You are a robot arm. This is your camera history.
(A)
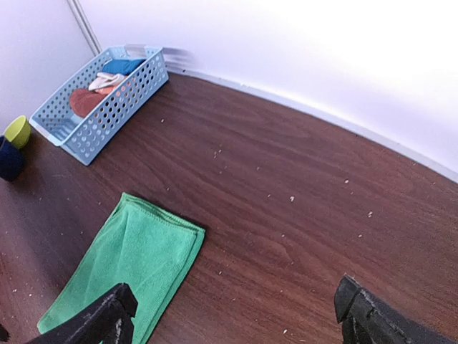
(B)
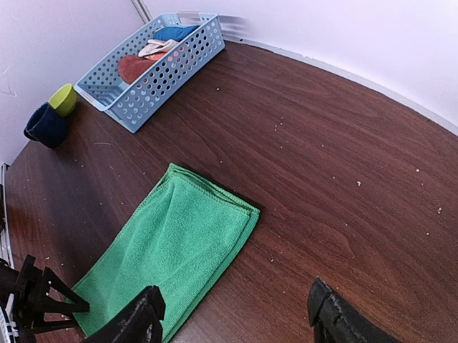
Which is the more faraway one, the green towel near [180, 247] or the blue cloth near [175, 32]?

the blue cloth

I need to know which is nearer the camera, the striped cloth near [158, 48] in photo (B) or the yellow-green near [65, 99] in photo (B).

the striped cloth

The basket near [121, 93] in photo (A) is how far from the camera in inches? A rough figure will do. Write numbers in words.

sixteen inches

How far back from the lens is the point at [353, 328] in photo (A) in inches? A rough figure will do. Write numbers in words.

three inches

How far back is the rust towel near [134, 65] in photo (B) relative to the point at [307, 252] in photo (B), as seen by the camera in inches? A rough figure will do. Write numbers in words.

seven inches

